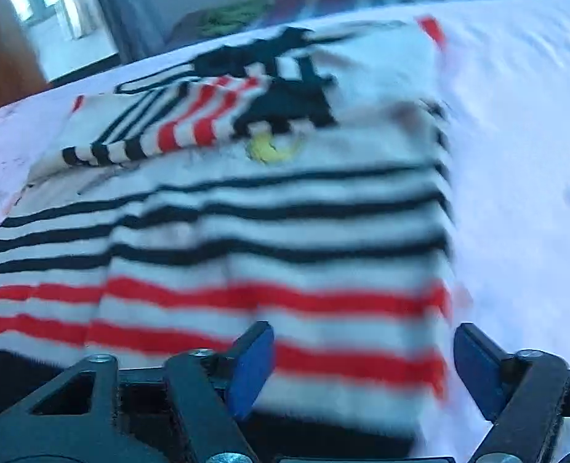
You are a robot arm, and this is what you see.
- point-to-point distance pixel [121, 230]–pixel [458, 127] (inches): 10
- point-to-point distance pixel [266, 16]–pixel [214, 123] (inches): 59
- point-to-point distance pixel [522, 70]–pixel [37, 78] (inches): 111
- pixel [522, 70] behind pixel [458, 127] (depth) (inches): 2
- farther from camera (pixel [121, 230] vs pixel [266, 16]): pixel [266, 16]
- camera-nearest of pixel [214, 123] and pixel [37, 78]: pixel [214, 123]
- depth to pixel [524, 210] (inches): 9
